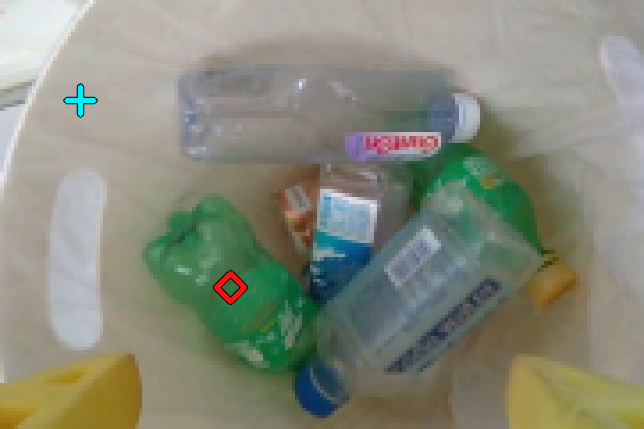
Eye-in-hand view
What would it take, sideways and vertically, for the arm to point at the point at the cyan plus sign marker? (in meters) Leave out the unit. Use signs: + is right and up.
[-0.116, +0.018]

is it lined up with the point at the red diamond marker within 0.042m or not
No.

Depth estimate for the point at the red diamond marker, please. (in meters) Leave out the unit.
0.270

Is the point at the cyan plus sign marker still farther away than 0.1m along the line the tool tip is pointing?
Yes.

